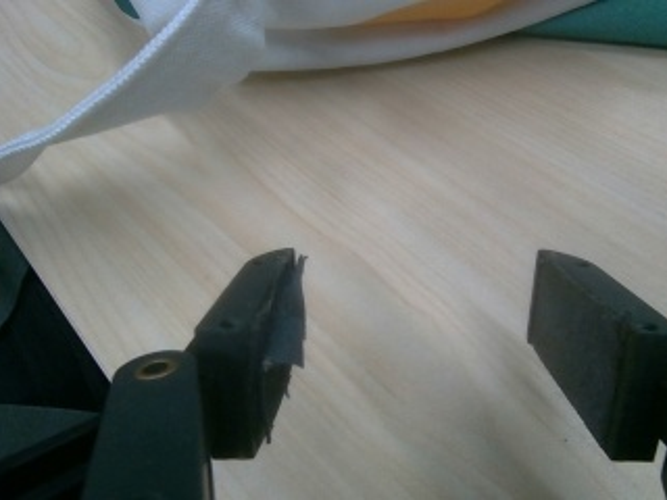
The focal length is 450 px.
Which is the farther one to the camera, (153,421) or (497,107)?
(497,107)

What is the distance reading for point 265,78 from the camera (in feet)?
0.608

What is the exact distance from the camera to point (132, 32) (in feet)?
0.707

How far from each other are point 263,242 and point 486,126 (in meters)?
0.087

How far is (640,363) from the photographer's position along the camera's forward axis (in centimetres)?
6.1

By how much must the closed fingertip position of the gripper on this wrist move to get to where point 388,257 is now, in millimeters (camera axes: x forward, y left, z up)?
(28, 1, 4)

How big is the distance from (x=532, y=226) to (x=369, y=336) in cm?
6.0

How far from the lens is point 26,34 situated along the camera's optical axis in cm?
22.9

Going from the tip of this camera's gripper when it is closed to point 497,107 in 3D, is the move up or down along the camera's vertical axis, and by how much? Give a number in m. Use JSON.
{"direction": "up", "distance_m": 0.058}

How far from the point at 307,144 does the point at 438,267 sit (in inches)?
2.64

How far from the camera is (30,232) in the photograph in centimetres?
17.0

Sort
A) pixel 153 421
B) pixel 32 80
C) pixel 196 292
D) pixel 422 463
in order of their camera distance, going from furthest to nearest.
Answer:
pixel 32 80, pixel 196 292, pixel 422 463, pixel 153 421

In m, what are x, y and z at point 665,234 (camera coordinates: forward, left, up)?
(0.126, -0.099, 0.005)

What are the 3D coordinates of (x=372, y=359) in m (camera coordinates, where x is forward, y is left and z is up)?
(0.126, -0.011, -0.031)

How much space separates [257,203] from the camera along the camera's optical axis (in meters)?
0.157

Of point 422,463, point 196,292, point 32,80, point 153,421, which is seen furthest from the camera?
point 32,80

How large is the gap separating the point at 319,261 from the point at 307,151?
45mm

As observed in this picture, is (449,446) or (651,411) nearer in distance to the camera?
(651,411)

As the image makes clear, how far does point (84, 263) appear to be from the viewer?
160 millimetres

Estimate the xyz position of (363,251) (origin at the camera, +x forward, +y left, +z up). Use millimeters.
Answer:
(142, -10, 0)

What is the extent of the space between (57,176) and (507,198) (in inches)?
6.50

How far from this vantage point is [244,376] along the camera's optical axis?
6.5cm

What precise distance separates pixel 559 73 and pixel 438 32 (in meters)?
0.047

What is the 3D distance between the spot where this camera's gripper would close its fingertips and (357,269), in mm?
30

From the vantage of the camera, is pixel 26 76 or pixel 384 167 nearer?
pixel 384 167

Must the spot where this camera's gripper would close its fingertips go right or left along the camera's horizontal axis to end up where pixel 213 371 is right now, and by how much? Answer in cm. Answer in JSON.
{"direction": "left", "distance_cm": 3.5}

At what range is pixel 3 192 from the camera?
18.2 cm
